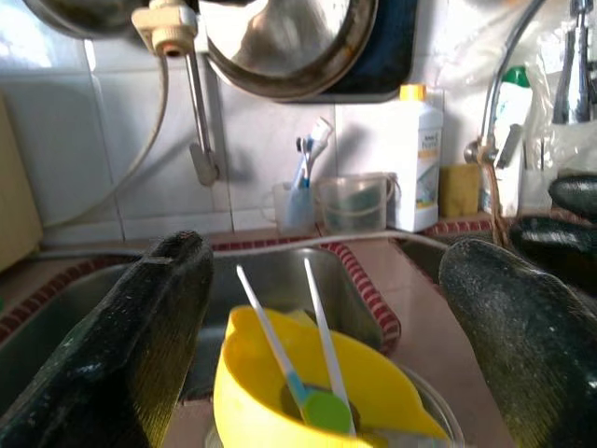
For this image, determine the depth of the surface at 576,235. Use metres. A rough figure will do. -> 0.16 metres or so.
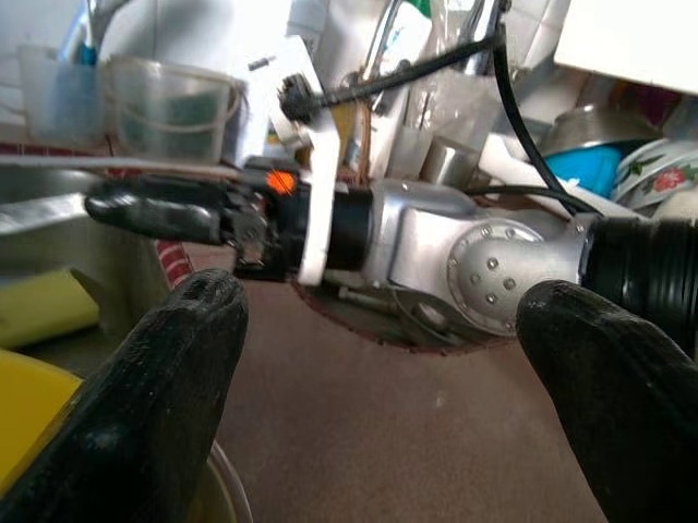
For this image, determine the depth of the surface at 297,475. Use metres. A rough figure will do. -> 0.18 metres or so.
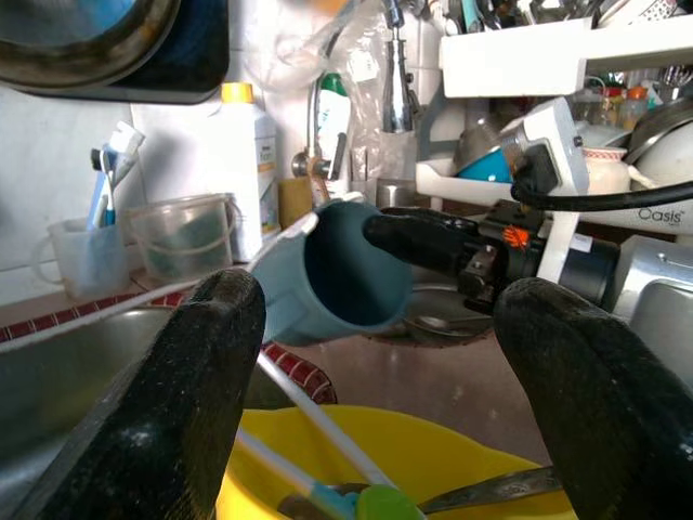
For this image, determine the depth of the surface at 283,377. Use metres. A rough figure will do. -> 0.23 metres or so.
